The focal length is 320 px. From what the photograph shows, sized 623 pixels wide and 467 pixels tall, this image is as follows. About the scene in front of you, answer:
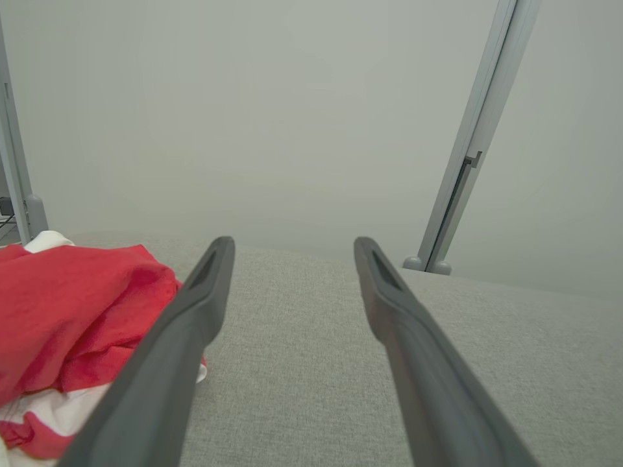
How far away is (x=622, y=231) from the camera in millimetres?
684

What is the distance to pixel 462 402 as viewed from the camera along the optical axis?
2.27 inches

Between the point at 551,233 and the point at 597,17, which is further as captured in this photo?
the point at 551,233

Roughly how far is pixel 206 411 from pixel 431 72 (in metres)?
0.633

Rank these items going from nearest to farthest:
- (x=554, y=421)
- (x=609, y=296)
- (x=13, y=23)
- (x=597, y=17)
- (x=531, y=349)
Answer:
1. (x=554, y=421)
2. (x=531, y=349)
3. (x=597, y=17)
4. (x=13, y=23)
5. (x=609, y=296)

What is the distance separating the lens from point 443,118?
2.026 feet

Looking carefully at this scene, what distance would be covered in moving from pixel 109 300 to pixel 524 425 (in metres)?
0.324

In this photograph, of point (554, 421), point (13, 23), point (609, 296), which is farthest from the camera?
point (609, 296)

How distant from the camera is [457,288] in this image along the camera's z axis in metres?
0.433

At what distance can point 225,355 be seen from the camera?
10.67 inches

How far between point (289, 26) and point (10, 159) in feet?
2.600

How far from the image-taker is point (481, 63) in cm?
57.2

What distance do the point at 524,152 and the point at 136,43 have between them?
80.1 centimetres

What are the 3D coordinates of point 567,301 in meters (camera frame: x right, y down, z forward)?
(0.357, 0.096, 0.444)

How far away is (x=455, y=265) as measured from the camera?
0.759 meters

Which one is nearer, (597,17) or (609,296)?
(597,17)

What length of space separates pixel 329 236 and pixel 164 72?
1.615 feet

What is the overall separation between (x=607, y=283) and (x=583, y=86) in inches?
18.51

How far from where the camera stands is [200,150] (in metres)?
0.683

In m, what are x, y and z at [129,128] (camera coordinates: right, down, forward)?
(-0.399, -0.230, 0.674)

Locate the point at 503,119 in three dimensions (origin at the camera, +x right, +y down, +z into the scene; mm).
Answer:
(371, -222, 609)

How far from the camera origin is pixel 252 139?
0.664 meters

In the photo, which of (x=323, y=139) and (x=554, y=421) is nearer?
(x=554, y=421)
